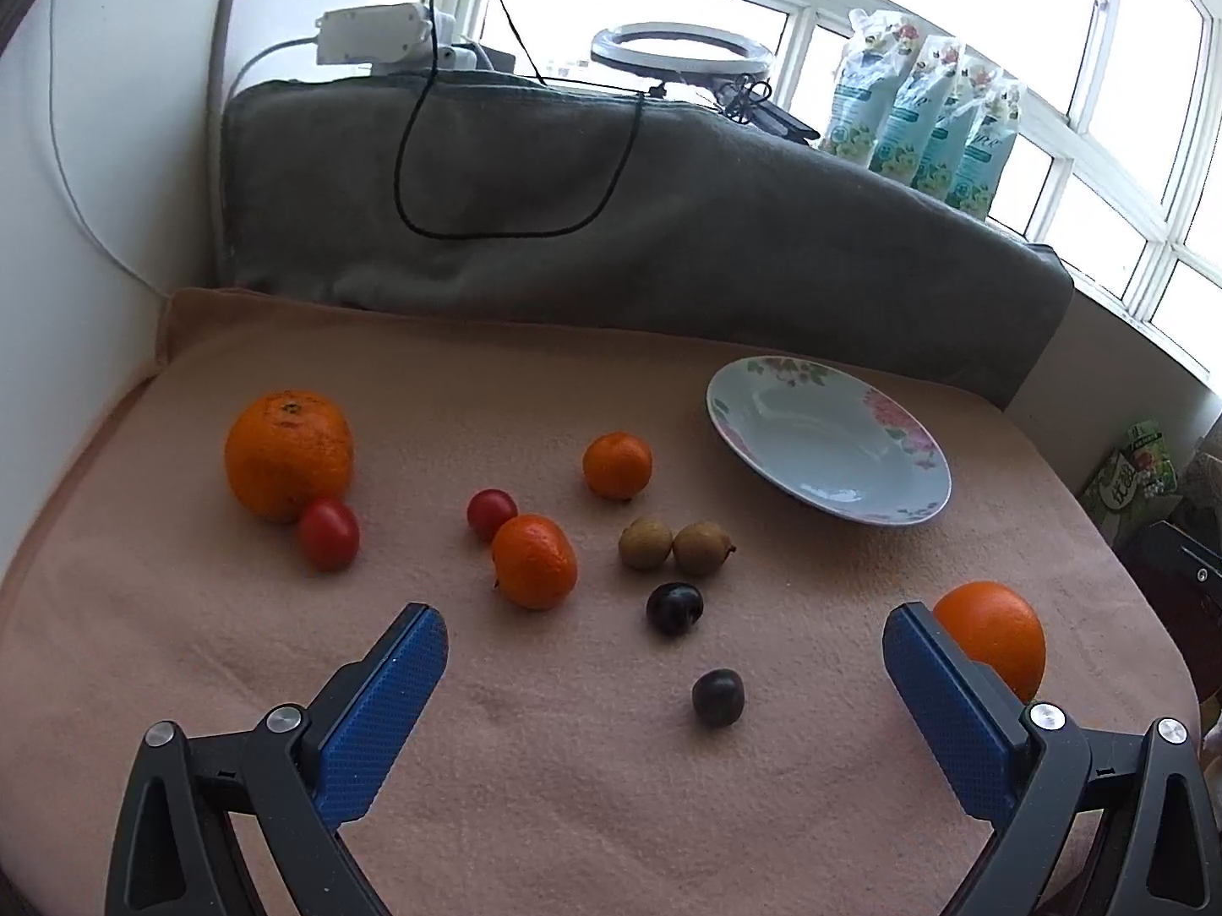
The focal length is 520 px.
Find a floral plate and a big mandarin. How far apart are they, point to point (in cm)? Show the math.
Floral plate: pixel (814, 430), depth: about 37.2 cm
Big mandarin: pixel (532, 552), depth: about 20.1 cm
Offset across the image: about 17.2 cm
Depth offset = 37.2 - 20.1 = 17.1 cm
Total distance = sqrt(offset across the image^2 + depth offset^2) = sqrt(17.2^2 + 17.1^2) = 24.3 cm
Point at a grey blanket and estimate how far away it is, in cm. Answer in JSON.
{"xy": [729, 231], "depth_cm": 35.3}
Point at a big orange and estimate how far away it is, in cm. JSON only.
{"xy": [997, 628], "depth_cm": 19.1}
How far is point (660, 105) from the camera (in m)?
0.317
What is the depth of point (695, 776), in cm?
17.0
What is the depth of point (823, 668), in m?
0.222
